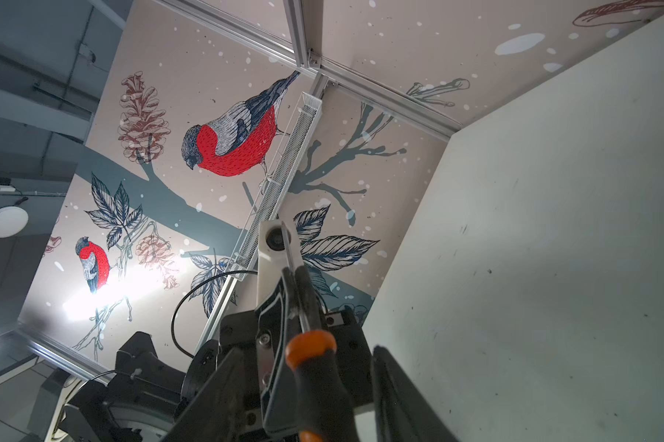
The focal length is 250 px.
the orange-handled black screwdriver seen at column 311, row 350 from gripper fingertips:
0.4 cm
